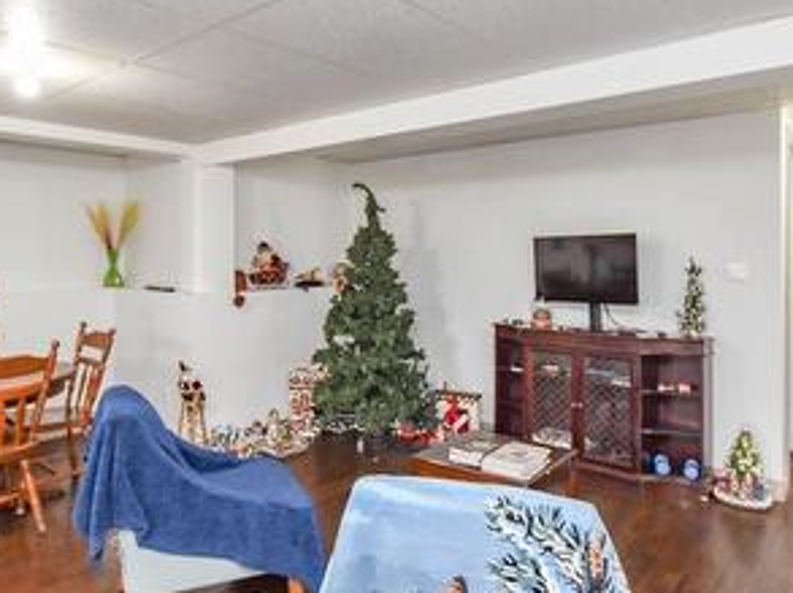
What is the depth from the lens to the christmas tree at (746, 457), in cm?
372.1
